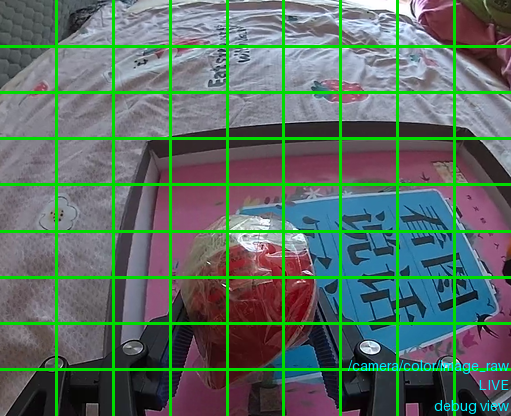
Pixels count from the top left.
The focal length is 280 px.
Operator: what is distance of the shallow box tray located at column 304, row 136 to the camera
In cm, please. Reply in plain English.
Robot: It's 21.6 centimeters away.
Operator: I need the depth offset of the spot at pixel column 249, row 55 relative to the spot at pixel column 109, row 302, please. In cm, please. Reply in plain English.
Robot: 23.9 centimeters behind.
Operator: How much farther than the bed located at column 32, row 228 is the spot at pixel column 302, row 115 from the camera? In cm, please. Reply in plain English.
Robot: Looks like 10.3 centimeters.
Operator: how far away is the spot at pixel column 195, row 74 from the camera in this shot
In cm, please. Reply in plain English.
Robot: That's 32.1 centimeters.
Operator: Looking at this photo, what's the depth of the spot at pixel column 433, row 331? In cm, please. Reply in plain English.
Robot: It's 12.7 centimeters away.
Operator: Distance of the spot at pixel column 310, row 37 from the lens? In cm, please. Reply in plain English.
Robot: Roughly 42.3 centimeters.
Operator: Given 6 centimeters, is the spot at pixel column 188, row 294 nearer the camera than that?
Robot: nope
